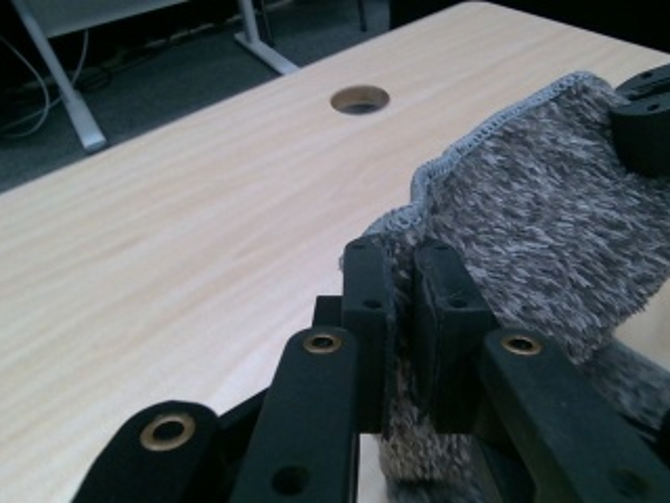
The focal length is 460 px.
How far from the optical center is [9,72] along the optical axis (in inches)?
68.86

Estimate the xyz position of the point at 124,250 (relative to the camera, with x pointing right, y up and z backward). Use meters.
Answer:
(-0.127, 0.001, -0.282)

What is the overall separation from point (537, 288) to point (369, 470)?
0.374 ft

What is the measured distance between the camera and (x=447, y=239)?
0.353 feet

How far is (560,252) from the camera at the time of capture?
0.371 ft

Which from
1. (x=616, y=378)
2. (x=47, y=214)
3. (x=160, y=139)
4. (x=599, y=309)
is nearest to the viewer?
(x=599, y=309)

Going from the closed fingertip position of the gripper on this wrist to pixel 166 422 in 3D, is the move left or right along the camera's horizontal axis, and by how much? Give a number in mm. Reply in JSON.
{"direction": "left", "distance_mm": 37}

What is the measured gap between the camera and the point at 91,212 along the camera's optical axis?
0.310 metres

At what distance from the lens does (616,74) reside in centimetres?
38.2

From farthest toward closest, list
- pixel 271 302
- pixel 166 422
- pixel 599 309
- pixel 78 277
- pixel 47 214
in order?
1. pixel 47 214
2. pixel 78 277
3. pixel 271 302
4. pixel 599 309
5. pixel 166 422

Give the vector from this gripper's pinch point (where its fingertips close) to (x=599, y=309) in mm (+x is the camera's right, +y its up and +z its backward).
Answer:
(54, -7, -2)

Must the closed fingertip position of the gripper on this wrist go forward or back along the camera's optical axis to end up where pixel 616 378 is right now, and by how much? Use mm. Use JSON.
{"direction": "forward", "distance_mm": 70}

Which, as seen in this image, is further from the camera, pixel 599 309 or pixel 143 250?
pixel 143 250

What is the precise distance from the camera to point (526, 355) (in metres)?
0.065

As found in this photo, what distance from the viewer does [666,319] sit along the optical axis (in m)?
0.215

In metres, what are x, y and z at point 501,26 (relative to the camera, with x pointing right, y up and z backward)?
(0.175, 0.237, -0.468)

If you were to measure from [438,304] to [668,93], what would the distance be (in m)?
0.104

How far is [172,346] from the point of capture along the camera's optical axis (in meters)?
0.231

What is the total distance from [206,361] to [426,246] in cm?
16.1

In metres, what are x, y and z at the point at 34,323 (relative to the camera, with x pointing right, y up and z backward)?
(-0.160, -0.039, -0.249)

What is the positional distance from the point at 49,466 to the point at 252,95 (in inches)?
12.34

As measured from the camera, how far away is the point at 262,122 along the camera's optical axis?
37.3 centimetres

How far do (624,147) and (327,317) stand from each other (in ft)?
0.347

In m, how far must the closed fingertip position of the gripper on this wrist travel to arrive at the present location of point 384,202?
0.185

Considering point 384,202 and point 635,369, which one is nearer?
point 635,369

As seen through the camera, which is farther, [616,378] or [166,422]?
[616,378]

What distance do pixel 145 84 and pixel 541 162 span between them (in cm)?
204.7
